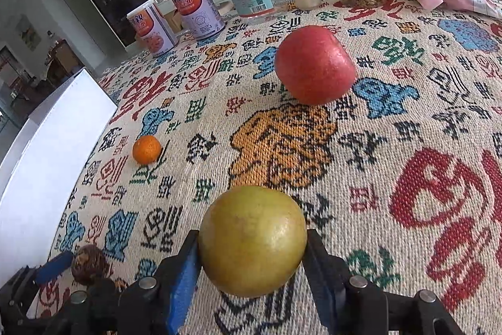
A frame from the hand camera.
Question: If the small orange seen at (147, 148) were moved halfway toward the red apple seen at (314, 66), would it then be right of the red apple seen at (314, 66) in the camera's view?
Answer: no

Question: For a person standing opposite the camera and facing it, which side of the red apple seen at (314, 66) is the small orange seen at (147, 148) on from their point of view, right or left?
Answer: right

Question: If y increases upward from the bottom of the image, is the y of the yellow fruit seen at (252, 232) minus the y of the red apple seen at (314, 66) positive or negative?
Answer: negative

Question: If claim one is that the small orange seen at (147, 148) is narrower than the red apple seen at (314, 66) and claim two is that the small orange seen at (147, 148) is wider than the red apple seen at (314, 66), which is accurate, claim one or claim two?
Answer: claim one

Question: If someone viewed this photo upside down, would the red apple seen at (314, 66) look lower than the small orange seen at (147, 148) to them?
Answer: yes

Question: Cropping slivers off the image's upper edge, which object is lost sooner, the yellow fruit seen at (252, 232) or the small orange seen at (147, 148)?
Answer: the small orange

